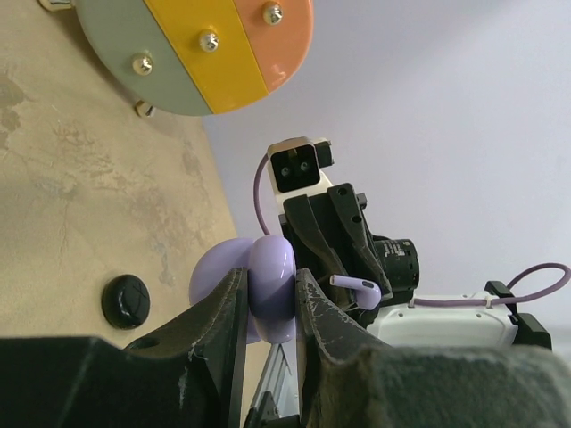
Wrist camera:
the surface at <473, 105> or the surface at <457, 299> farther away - The surface at <473, 105>
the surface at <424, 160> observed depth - 76 cm
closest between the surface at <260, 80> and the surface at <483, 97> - The surface at <260, 80>
